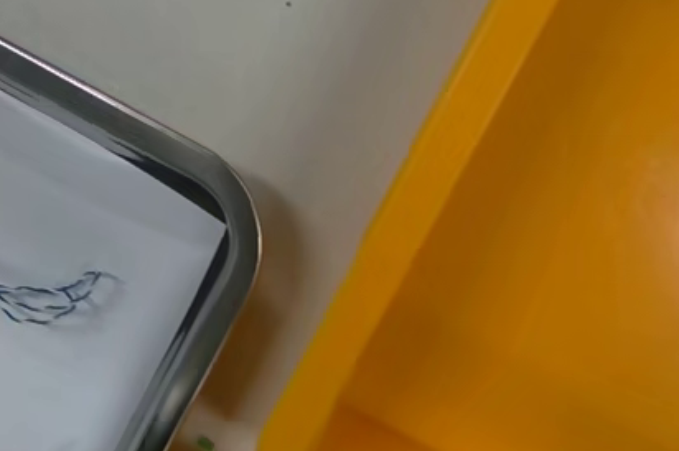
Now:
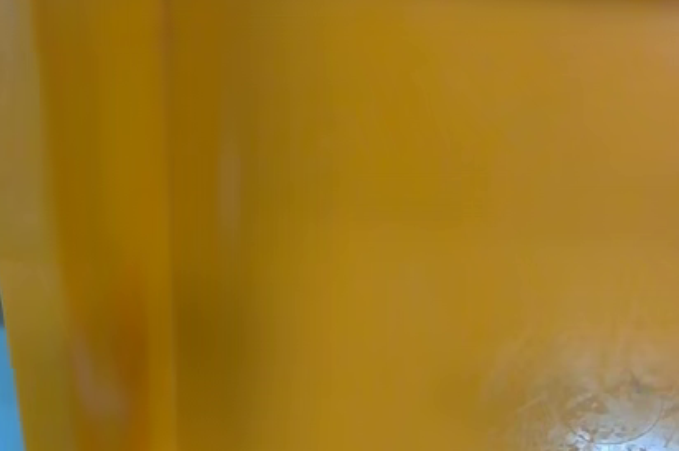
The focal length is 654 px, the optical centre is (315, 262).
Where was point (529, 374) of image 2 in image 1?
out of view
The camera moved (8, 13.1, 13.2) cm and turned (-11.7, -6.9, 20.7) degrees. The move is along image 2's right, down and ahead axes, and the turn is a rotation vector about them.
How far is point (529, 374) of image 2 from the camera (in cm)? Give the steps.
Match in image 1: out of view, so can't triangulate
Depth ≈ 21.6 cm
